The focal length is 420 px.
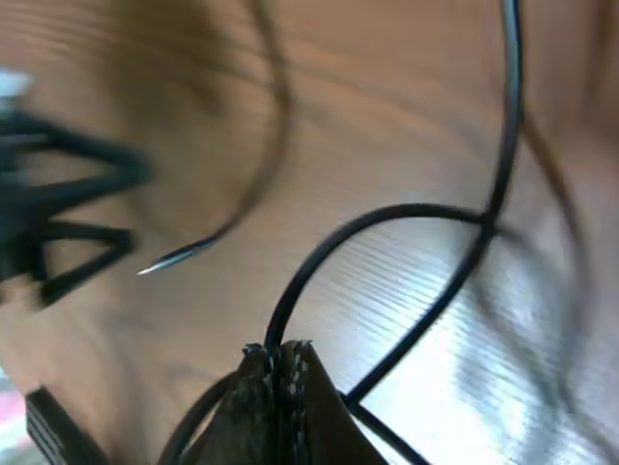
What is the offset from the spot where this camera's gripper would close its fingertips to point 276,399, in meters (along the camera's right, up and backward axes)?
(0.003, 0.005, 0.021)

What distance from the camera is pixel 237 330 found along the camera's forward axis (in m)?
0.26

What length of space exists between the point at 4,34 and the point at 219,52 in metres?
0.31

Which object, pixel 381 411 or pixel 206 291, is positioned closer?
pixel 381 411

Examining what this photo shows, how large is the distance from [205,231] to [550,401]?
196 millimetres

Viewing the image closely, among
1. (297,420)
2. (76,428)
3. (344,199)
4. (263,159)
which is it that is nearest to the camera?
(297,420)

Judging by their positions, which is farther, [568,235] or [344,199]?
[344,199]

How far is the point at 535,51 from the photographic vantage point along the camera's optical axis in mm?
149

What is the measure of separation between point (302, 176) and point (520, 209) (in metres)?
0.10

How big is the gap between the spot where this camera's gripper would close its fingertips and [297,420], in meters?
0.03

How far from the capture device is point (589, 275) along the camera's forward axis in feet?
0.50

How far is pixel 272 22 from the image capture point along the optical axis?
8.13 inches

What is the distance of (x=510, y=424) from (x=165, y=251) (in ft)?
0.74

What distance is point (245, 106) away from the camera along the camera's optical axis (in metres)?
0.23

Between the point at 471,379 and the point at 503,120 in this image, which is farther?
the point at 471,379

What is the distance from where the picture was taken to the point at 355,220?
20.0 cm

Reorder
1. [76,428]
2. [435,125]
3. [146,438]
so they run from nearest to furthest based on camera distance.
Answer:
[435,125]
[146,438]
[76,428]

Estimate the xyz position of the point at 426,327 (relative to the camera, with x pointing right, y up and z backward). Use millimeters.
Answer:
(51, -42, -190)

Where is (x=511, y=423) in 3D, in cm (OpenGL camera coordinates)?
(8.1, -7.7, -17.6)

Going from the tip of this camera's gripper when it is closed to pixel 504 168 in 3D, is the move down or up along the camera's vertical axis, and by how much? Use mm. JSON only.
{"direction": "up", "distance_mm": 58}

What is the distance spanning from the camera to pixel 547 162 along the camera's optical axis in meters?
0.15

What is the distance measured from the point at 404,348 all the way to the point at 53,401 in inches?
19.00

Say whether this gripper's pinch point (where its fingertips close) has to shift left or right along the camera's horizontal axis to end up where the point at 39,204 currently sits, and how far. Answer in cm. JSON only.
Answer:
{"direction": "left", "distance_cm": 11.5}

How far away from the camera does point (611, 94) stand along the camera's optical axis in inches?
5.52

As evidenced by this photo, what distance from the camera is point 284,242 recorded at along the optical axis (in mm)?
228

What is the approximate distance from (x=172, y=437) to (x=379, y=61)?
31.8cm

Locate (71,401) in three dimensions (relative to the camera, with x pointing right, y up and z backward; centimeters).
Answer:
(-27.0, -19.1, -44.9)
